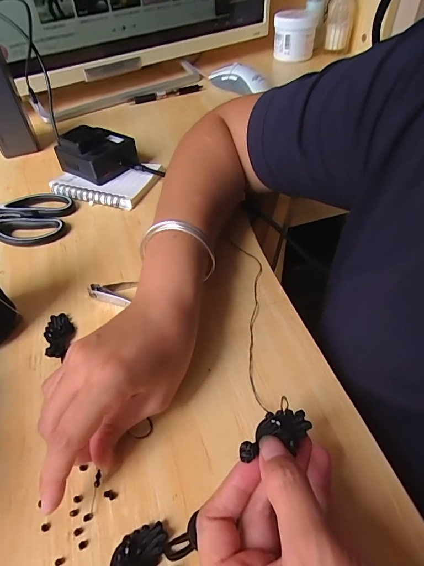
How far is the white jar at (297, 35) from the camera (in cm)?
74.1
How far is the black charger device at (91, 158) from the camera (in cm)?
44.4
